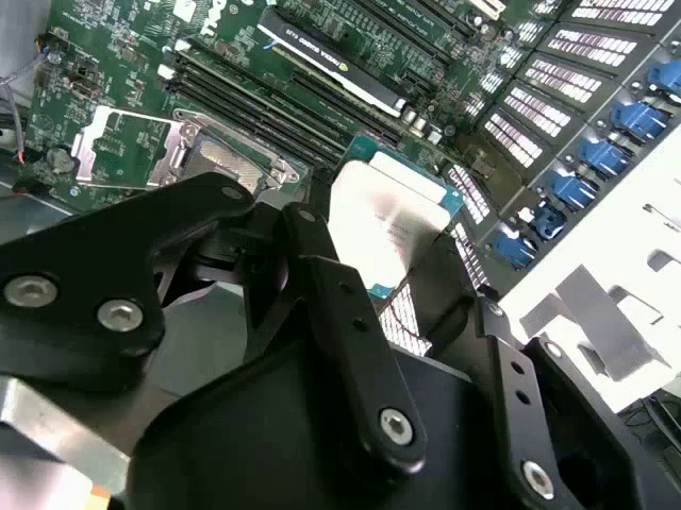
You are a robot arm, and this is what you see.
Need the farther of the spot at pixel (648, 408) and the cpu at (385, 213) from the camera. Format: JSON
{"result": "spot at pixel (648, 408)"}
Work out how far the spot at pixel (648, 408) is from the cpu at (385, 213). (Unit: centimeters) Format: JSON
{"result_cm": 185.3}
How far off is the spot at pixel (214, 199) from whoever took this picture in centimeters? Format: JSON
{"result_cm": 10.4}
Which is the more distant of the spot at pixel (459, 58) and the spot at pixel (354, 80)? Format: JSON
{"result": "spot at pixel (459, 58)"}
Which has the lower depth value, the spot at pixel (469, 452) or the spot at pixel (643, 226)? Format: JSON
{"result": "spot at pixel (469, 452)"}
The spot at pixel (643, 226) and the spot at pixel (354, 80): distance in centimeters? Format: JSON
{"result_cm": 29.9}
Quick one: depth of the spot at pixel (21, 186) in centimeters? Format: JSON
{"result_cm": 31.9}
